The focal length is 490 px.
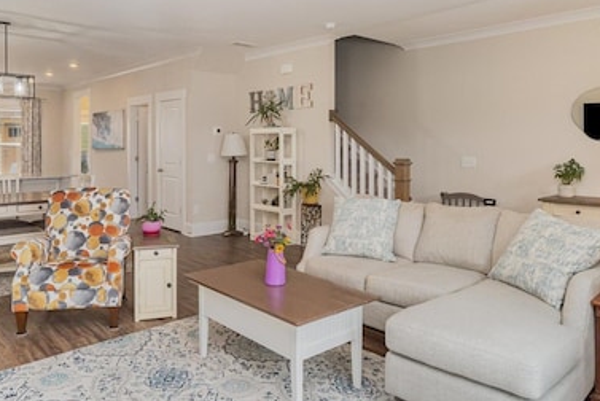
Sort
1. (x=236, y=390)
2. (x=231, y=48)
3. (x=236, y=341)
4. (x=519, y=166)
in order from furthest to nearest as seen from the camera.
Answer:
(x=231, y=48)
(x=519, y=166)
(x=236, y=341)
(x=236, y=390)

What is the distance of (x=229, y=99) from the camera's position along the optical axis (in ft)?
24.2

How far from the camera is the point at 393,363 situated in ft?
8.10

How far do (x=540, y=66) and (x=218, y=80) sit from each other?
4294mm

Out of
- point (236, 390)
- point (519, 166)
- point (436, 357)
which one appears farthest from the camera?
point (519, 166)

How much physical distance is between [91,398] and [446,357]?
1820 mm

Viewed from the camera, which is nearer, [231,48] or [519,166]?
[519,166]

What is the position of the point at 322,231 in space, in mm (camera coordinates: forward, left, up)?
(3874, -166, -232)

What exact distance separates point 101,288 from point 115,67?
19.0 ft

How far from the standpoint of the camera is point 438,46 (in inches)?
240

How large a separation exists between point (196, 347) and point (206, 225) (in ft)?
13.4

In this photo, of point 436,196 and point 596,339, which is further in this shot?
point 436,196

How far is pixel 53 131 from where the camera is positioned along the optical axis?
1079 cm

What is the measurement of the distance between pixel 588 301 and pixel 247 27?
428 cm

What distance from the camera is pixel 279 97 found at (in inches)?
261

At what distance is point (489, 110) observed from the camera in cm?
572

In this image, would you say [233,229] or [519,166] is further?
[233,229]

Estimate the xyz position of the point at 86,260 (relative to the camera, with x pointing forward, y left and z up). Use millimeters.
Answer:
(3679, 1635, -449)

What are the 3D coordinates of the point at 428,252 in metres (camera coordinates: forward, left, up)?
(3.57, -0.91, -0.35)

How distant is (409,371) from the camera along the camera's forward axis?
2.41m

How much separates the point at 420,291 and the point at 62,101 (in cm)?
1032

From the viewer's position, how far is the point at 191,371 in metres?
2.93

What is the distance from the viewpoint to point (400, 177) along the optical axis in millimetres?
5460
